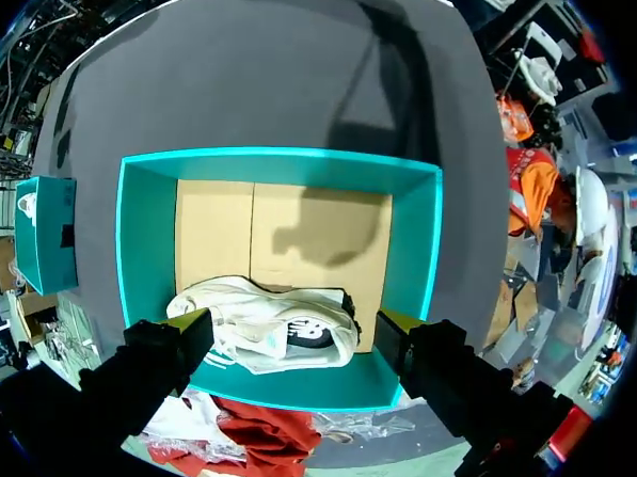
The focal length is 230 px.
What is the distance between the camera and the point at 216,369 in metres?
0.260

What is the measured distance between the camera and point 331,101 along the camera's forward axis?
1.064 ft

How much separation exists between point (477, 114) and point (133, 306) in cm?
68.6

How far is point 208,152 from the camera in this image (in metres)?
0.192

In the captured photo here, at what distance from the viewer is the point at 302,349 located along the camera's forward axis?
0.924ft

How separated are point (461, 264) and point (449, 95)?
324 millimetres

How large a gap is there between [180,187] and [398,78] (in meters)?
0.436

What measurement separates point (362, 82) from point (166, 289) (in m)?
0.491

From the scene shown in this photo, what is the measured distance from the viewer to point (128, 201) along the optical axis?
0.209 m

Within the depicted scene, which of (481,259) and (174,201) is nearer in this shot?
(174,201)

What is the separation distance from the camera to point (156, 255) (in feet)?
0.928

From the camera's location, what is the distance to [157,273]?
285mm

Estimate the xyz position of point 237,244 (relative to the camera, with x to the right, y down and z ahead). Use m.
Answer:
(-0.124, 0.010, 0.333)

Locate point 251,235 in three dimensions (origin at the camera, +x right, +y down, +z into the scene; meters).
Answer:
(-0.102, -0.005, 0.334)

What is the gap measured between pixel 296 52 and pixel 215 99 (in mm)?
176

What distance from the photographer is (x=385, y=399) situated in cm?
23.6

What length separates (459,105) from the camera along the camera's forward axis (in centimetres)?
32.3

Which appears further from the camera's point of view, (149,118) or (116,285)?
(116,285)

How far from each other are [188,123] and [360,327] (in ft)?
1.541

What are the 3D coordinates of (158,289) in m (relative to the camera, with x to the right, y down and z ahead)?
(-0.251, 0.085, 0.286)
